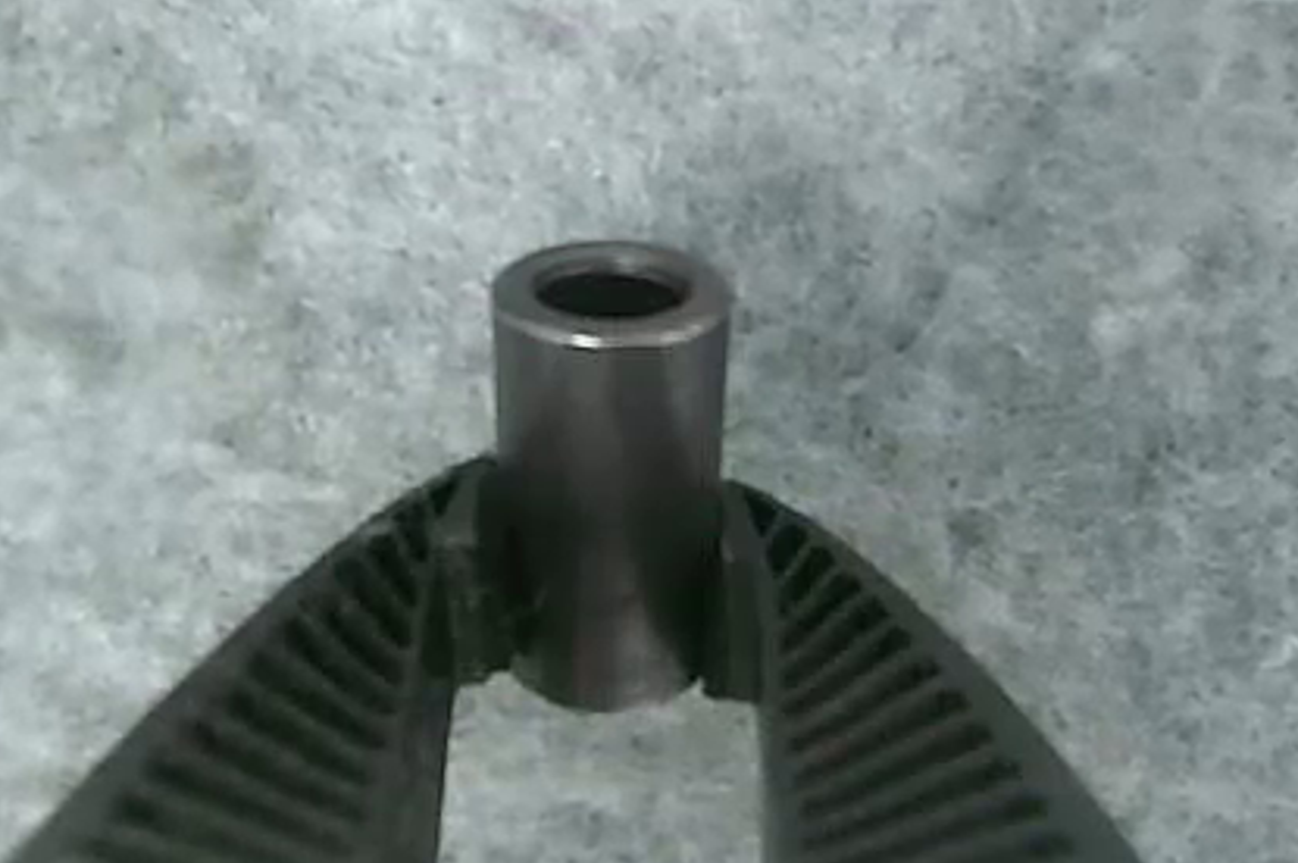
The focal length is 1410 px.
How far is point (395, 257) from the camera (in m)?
0.14
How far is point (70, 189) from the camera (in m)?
0.14
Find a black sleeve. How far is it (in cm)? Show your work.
Location: (605, 445)
Endpoints: (611, 242), (611, 711)
Span in the image = 711 − 242 = 469 px
Actual span ≈ 4.1 cm
Distance from the camera = focal length × actual span / span in the image = 1410 × 4.1 / 469 = 12.3 cm
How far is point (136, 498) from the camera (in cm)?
13.9
